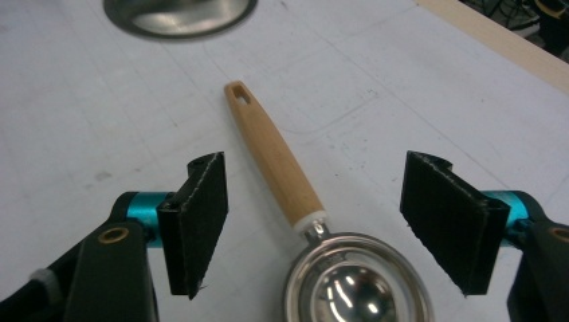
I want the one farther from the camera, the spot at pixel (431, 290) or the spot at pixel (19, 128). -> spot at pixel (19, 128)
Is the spot at pixel (444, 22) farther from the camera than the spot at pixel (420, 113), or is it the other way around? -> spot at pixel (444, 22)
Tell me which of the spot at pixel (299, 172) and the spot at pixel (481, 34) sits nearer to the lens. -> spot at pixel (299, 172)
How far is the spot at pixel (450, 251) from where the picture was taken in millimeters? Leave out the unit. -> 81
